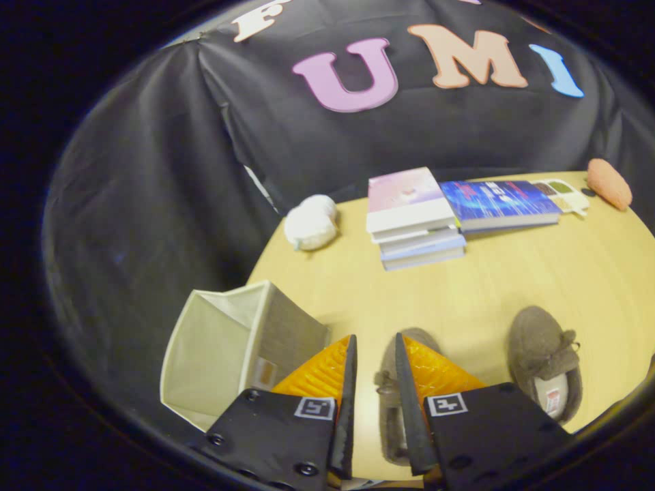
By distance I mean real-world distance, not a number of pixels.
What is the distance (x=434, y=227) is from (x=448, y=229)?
2.9 cm

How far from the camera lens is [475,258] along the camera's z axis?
0.368 m

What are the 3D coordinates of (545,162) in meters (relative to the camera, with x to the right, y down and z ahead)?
(0.807, -0.401, 0.493)

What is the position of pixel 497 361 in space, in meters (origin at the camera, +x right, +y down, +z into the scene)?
(0.229, 0.193, 0.207)

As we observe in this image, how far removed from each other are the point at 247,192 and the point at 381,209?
609mm

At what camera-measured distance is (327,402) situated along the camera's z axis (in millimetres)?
63

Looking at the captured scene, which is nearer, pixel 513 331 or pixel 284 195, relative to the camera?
pixel 513 331

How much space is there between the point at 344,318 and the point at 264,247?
1.945 ft

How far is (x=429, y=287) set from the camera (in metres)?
0.372

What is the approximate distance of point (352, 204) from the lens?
0.752 metres

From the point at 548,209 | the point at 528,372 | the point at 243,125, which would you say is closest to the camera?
the point at 528,372

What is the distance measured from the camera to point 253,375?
0.198 m

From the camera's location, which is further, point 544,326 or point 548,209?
point 548,209

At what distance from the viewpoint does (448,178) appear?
71.4 cm

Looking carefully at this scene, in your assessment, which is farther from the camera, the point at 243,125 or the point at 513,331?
the point at 243,125

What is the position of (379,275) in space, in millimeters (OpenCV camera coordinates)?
(106, 72, 451)

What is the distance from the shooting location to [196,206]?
25.37 inches

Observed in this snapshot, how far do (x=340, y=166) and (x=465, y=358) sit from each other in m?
0.794

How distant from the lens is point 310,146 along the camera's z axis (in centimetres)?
77.1

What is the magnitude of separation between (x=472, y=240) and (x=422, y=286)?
0.557 ft

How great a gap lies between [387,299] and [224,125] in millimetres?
939

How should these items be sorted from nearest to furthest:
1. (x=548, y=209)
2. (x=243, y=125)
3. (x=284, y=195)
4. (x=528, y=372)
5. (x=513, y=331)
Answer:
(x=528, y=372) < (x=513, y=331) < (x=548, y=209) < (x=243, y=125) < (x=284, y=195)

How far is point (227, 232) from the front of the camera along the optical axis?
755mm
